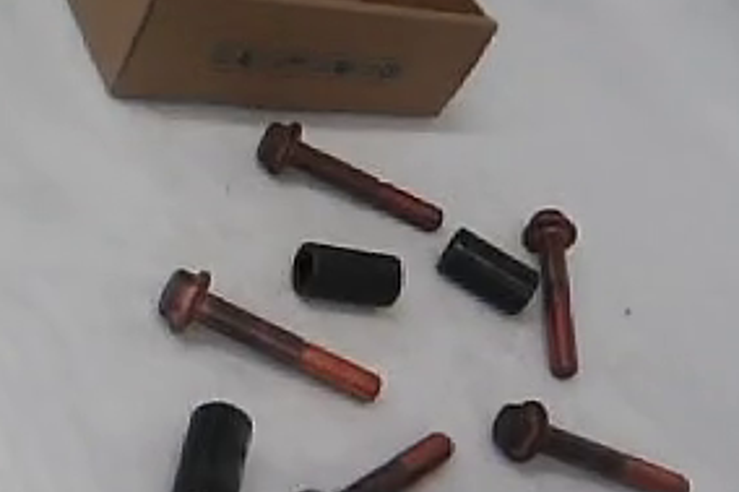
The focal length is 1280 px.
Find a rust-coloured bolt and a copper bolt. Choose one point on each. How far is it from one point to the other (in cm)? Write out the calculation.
Rust-coloured bolt: pixel (186, 300), depth ~ 37.4 cm
Copper bolt: pixel (409, 464), depth ~ 37.3 cm
Gap in the image plane ~ 8.1 cm
Depth gap = 37.4 - 37.3 = 0.1 cm
Total distance = sqrt(gap in the image plane**2 + depth gap**2) = sqrt(8.1**2 + 0.1**2) = 8.1 cm
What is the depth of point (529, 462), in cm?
41.0
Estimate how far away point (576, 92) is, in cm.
59.6
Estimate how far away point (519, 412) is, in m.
0.403
